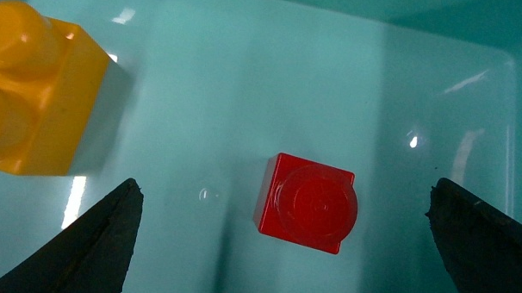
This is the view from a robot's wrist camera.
I'm the arm. In my wrist camera, how far is the red block located at x=309, y=202 above or below where I'm pointing in mm?
Down by 13 millimeters
